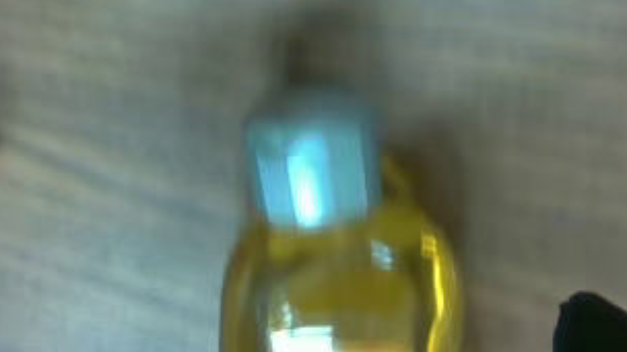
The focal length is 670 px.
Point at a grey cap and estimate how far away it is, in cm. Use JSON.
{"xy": [314, 163], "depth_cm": 14.3}
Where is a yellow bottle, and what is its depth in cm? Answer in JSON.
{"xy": [341, 311], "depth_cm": 14.4}
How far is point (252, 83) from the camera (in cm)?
17.9
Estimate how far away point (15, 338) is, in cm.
20.2
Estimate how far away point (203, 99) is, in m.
0.181
